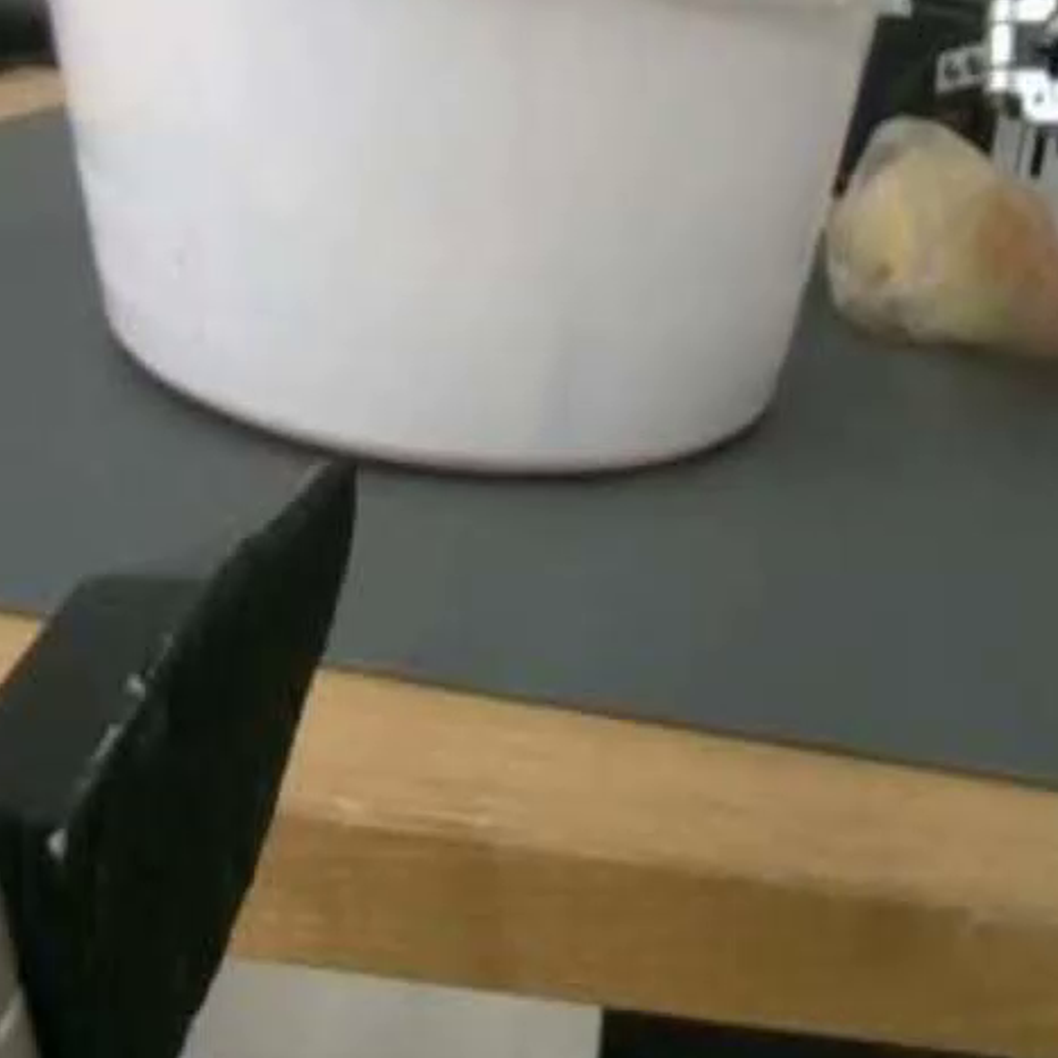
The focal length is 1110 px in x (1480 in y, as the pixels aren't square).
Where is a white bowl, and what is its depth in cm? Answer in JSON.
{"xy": [452, 187], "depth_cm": 23.3}
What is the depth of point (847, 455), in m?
0.328
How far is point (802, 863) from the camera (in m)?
0.189
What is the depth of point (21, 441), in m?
0.250
